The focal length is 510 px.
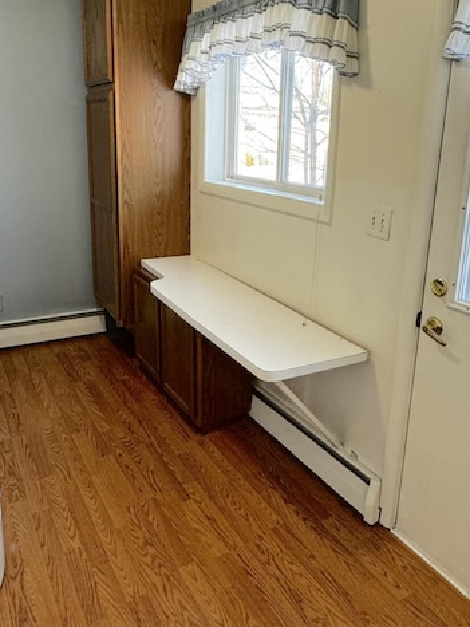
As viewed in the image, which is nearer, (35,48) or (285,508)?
(285,508)

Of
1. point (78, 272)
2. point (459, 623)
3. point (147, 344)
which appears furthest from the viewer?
point (78, 272)

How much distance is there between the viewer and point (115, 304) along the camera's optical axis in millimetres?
3298

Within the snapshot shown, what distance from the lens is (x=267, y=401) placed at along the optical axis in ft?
8.63

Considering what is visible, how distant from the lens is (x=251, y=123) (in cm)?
270

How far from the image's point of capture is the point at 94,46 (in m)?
2.96

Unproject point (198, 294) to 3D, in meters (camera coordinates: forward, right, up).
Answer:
(2.53, -0.17, 0.11)

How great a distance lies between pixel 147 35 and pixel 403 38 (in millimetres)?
1682

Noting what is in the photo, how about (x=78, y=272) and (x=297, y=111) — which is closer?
(x=297, y=111)

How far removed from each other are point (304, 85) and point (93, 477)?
197 centimetres

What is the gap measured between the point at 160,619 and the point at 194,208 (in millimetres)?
2159

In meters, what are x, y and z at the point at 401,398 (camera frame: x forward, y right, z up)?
(1.83, 0.60, -0.30)

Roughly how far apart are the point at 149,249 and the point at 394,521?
201 cm

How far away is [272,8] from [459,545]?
2.12m

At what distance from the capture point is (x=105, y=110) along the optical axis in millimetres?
2964

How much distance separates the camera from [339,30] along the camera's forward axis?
1.68 m

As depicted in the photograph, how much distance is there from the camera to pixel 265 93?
2.54 metres

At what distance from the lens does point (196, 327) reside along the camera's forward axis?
7.20 feet

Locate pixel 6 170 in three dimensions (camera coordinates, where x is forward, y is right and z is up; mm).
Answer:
(3323, -1441, 922)

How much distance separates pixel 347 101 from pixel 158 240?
5.35 ft

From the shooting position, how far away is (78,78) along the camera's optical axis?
3.32 metres

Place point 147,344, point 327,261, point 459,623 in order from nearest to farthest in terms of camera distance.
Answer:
point 459,623 < point 327,261 < point 147,344

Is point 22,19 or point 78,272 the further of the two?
point 78,272
